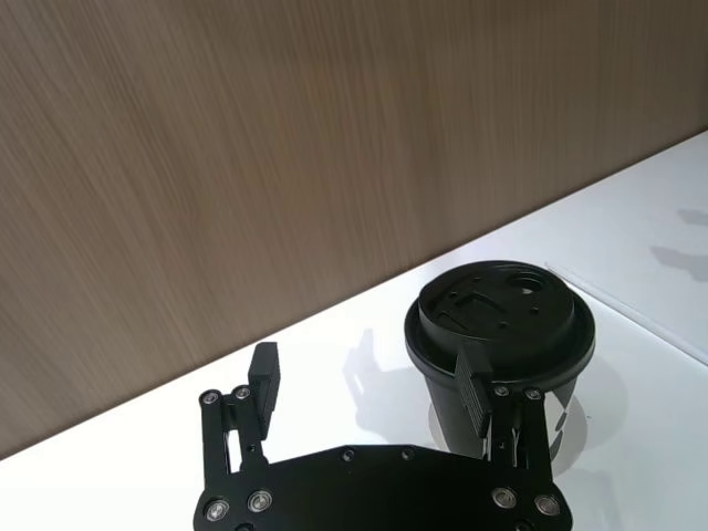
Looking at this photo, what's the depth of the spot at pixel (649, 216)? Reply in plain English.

Its depth is about 449 millimeters.

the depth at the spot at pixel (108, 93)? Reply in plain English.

Looks like 282 millimeters.

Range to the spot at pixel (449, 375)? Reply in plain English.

Close to 185 millimeters.

